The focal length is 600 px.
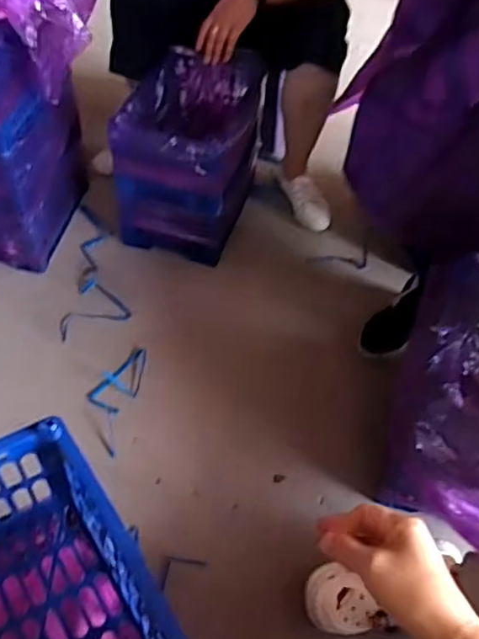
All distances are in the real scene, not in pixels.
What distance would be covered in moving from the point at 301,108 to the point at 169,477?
836 millimetres

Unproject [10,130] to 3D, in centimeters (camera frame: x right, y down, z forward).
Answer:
(-41.0, -33.7, 111.8)

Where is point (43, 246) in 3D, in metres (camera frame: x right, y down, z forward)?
(-0.419, -0.154, 1.311)

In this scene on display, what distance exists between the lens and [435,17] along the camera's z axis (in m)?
0.769

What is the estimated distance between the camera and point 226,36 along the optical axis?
122.4 cm

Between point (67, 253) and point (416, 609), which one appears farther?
point (67, 253)

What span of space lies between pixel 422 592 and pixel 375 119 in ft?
2.544

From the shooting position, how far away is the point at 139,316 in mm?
1274

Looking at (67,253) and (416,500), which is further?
(67,253)

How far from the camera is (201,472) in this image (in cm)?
105.2

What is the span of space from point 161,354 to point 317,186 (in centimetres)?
62.6

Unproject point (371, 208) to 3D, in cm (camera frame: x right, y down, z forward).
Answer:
(23.4, -19.4, 108.6)

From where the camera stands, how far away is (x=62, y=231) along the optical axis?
1409 millimetres

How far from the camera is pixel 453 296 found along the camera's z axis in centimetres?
98.8

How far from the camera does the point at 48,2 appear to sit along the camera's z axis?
918 millimetres

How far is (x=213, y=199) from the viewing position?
1249mm

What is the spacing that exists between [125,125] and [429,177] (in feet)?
1.881

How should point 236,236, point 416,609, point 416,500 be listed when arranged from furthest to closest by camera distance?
1. point 236,236
2. point 416,500
3. point 416,609

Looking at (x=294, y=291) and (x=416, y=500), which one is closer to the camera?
(x=416, y=500)

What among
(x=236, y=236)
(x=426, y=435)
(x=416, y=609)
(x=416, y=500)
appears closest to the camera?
(x=416, y=609)

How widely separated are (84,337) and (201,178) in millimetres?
395

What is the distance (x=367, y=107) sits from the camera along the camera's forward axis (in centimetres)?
97.2

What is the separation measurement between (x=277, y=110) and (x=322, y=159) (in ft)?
0.676
